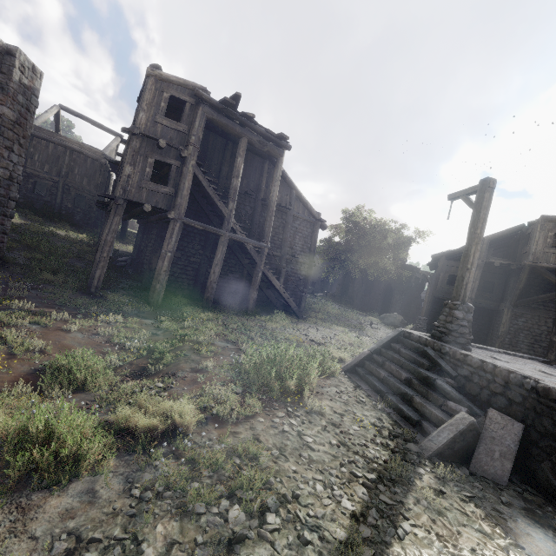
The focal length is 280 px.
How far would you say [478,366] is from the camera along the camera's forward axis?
581cm

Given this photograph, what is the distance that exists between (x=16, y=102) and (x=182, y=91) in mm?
5880

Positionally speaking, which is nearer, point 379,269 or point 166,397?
point 166,397

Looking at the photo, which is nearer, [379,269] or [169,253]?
[169,253]

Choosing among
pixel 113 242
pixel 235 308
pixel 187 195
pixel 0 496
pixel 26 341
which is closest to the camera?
pixel 0 496

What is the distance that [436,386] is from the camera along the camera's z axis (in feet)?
19.7

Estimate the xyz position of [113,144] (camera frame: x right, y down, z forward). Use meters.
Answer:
(-14.24, -11.53, 24.05)

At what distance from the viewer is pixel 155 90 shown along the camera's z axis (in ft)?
37.8

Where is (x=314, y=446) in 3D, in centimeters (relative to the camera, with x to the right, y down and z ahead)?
(54, 253, 418)

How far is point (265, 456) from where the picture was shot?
3.69 m

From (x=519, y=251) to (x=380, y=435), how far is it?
826 inches

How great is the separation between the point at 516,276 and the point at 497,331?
4.03 meters

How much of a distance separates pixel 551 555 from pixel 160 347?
7816 millimetres

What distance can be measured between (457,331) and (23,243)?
63.4 feet

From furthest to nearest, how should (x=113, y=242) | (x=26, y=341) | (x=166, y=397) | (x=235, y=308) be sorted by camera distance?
(x=235, y=308), (x=113, y=242), (x=26, y=341), (x=166, y=397)

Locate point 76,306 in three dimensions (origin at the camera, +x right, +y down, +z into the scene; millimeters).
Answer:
(-6766, 946, 9312)

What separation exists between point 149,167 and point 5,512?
38.7ft

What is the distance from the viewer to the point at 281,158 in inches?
585

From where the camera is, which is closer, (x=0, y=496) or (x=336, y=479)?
(x=0, y=496)

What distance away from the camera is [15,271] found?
34.1 ft

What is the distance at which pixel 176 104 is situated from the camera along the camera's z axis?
13641mm

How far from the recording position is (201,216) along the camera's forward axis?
15.1m

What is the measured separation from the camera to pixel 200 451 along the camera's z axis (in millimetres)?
3348
